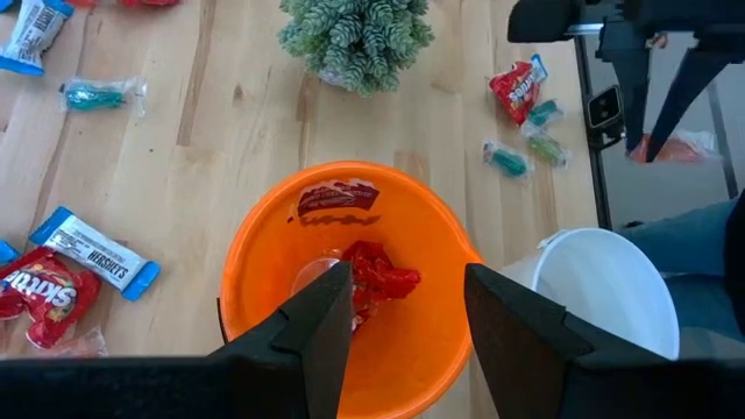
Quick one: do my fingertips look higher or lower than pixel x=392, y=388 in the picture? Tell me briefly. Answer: The fingertips are higher in the picture.
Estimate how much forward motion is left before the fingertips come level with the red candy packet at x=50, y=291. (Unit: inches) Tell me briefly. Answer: Approx. 5.7 in.
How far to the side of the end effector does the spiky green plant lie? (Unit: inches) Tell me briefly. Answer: Roughly 1.0 in left for the spiky green plant.
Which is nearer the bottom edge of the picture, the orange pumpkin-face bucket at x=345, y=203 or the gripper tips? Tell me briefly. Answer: The gripper tips are closer to the bottom edge than the orange pumpkin-face bucket at x=345, y=203.
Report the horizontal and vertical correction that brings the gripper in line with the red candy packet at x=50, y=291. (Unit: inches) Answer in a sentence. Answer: Move the gripper 10.0 in left and 3.7 in down.
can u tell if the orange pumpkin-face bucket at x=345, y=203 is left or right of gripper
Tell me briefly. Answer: Left, judging by the image.
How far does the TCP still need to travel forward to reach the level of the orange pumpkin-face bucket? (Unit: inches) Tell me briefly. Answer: Around 7.2 in to go.
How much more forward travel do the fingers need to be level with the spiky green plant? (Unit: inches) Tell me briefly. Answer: About 10.1 in, forward only.
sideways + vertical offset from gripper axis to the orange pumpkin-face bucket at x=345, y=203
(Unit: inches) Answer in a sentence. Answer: To line the gripper up with the orange pumpkin-face bucket at x=345, y=203 in its own frame, it should move 1.4 in left and 1.5 in down.
